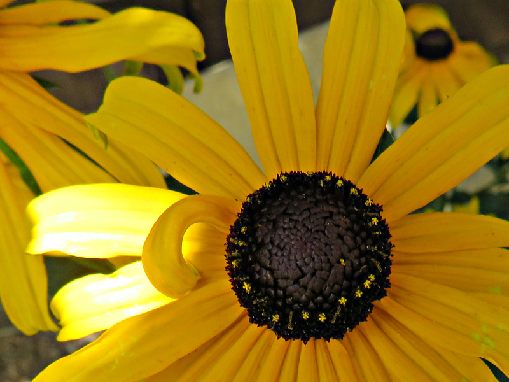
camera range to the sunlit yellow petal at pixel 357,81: 0.12 m
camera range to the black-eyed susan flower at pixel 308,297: 0.12 m
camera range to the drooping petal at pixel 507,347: 0.12 m
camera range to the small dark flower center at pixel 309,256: 0.12 m
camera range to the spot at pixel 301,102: 0.12 m
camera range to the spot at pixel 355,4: 0.12 m
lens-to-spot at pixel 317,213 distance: 0.12 m
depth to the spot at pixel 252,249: 0.12 m
